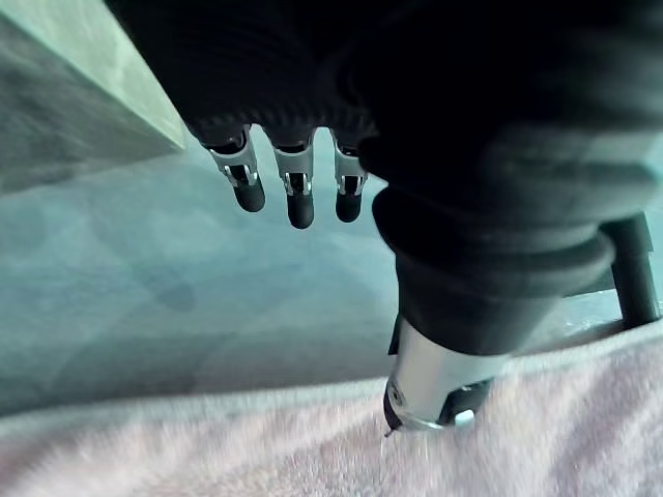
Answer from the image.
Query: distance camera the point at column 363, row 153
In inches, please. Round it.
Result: About 3 in.
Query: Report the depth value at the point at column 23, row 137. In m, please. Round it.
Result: The camera is 0.15 m from the point at column 23, row 137.
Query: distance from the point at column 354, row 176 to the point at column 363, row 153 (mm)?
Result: Straight line: 64 mm.
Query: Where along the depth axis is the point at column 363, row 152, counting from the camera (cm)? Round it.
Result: 7 cm.
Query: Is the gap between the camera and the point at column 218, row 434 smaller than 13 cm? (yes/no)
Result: no
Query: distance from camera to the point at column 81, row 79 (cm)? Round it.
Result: It's 12 cm away.
